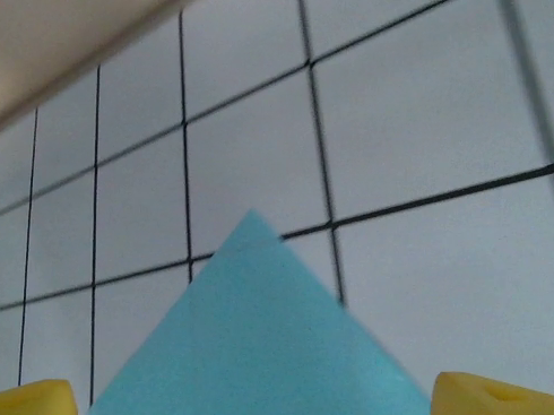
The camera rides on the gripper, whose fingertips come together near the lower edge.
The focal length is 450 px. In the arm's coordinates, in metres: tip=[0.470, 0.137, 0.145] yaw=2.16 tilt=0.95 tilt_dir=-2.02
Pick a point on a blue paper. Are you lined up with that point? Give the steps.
Blue paper: pixel (259, 397)
Spot straight below the gripper: (423, 386)
Offset right in the image ~ -0.086 m
Offset up in the image ~ -0.005 m
Image right, in the arm's axes = (cos(yaw), sin(yaw)) = (cos(2.16), sin(2.16)) = (-0.556, 0.831)
Image up, in the arm's axes = (-sin(yaw), cos(yaw)) = (-0.831, -0.556)
Move = offset right * image right + offset up * image up = -0.086 * (-0.556, 0.831) + (-0.005) * (-0.831, -0.556) = (0.052, -0.069) m
Goal = tip + move = (0.470, 0.137) + (0.052, -0.069) = (0.522, 0.068) m
Length of the move = sqrt(0.052**2 + (-0.069)**2) = 0.086 m
Lined up (within 0.02 m)? 0.086 >= 0.02, so no
